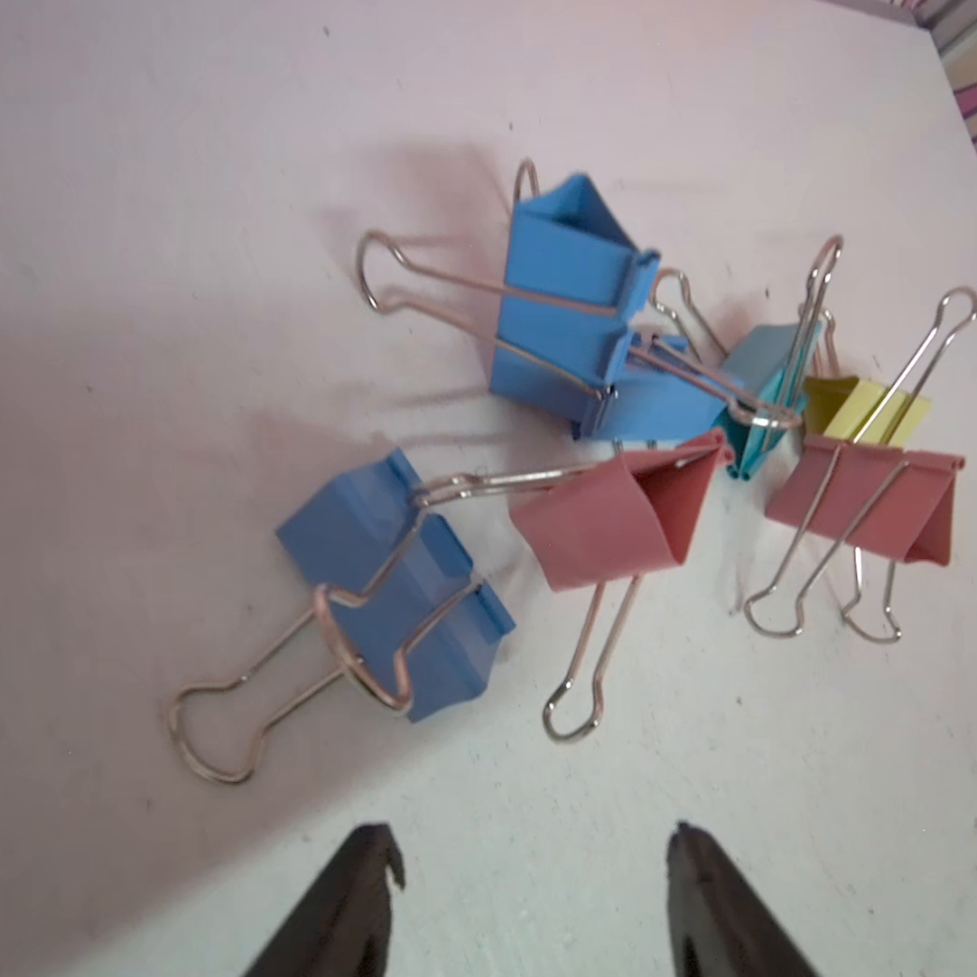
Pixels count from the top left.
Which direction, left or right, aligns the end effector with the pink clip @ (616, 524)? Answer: right
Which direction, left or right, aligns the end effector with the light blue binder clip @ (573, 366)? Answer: right
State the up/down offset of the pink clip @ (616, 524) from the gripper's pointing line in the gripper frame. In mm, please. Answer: 30 mm up
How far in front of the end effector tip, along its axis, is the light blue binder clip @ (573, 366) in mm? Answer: 91 mm
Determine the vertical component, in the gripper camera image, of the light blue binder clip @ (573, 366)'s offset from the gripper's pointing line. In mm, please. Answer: 52 mm up
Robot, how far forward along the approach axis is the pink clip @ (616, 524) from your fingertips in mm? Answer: 52 mm
